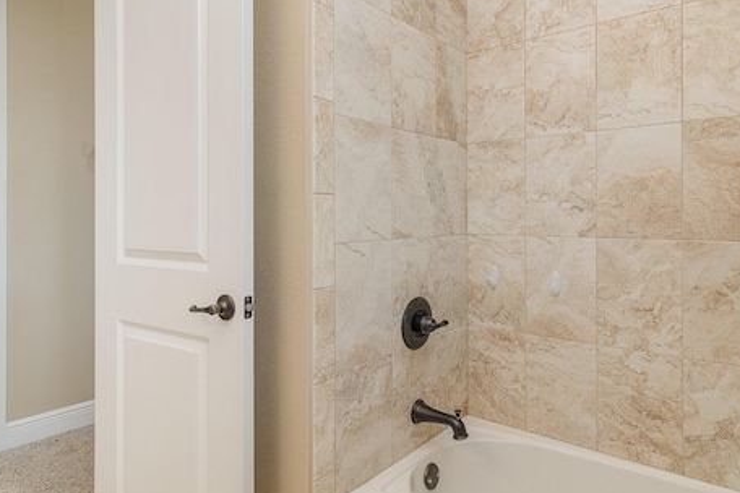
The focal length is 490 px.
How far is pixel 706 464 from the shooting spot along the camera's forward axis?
4.51ft

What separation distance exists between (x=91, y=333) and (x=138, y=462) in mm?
1620

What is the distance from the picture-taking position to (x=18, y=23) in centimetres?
255

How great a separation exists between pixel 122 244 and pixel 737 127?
181 cm

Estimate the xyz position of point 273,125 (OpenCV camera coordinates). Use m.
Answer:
(-0.26, -0.34, 1.39)

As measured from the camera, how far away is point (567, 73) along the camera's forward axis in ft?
5.13

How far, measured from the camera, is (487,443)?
1707mm

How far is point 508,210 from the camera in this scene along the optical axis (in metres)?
1.74

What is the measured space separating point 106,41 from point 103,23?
0.20ft

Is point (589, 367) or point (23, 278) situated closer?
point (589, 367)

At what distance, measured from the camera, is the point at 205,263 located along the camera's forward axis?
4.34 ft

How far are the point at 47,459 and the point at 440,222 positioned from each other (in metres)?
2.19

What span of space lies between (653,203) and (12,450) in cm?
303

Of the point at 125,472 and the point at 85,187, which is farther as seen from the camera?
the point at 85,187

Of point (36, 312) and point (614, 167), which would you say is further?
point (36, 312)

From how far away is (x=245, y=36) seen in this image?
1213mm

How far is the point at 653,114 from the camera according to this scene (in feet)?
4.59

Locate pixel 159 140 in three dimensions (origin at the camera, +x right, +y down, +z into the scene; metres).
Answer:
(-0.57, -0.30, 1.41)

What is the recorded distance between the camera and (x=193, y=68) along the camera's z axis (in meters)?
1.30

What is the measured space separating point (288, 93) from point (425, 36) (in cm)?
58

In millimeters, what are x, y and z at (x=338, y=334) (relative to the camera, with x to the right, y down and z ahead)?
(-80, 239, 1361)
